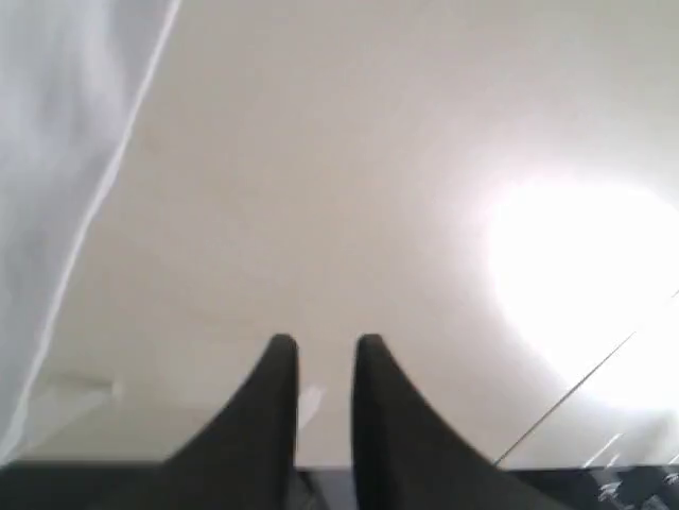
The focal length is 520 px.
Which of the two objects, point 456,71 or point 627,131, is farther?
point 627,131

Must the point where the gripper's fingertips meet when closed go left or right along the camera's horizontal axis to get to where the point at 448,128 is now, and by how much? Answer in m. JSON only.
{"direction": "right", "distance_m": 0.043}

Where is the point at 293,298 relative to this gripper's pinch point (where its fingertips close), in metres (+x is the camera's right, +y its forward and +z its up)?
(-0.018, 0.093, 0.005)

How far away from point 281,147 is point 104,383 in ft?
0.356

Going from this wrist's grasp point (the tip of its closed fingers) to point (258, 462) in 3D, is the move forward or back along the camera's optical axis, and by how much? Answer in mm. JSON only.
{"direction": "back", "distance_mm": 52}

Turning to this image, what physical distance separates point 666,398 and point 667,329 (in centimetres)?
21.4

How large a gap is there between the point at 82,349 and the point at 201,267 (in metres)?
0.048

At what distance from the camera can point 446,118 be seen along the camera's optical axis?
0.197 m

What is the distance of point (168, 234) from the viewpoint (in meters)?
0.167

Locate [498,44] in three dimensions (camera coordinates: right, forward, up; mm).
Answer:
(57, 187, 67)

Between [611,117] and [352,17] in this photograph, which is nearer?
[352,17]

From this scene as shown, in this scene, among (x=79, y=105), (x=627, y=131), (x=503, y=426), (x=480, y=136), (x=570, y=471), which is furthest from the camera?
(x=570, y=471)

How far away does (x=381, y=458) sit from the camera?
0.073 m

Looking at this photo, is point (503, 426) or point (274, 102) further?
point (503, 426)

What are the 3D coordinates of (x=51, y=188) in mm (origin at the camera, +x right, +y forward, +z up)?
(-76, 140, 12)

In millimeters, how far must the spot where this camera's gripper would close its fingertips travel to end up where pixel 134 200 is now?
80

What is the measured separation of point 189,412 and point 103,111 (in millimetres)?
138

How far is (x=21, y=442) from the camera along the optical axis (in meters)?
0.190

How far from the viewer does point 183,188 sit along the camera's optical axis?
0.524 feet

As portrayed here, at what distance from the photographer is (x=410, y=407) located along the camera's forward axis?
8.5cm

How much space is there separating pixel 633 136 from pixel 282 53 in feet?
0.694

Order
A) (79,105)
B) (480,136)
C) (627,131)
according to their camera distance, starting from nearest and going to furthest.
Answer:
1. (79,105)
2. (480,136)
3. (627,131)

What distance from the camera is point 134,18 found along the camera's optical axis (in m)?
0.125

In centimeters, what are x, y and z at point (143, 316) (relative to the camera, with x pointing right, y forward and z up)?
(-6.7, 18.2, -2.9)

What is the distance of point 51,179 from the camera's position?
5.46 inches

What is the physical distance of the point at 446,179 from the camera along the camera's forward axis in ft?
0.715
